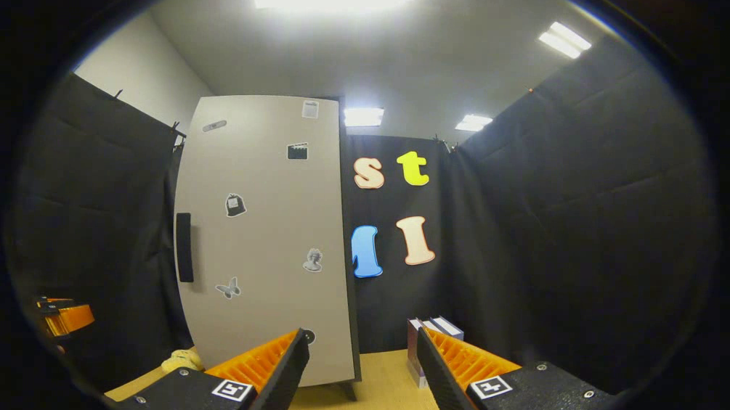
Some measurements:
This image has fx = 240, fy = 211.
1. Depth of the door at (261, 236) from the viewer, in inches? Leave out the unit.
20.5
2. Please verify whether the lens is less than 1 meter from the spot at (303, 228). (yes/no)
Yes.
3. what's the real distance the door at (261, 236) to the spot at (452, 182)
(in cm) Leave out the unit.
120.6
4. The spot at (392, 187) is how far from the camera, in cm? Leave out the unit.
137.8
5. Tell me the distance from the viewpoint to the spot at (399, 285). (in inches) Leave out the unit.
44.2
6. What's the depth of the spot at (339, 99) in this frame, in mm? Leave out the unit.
685
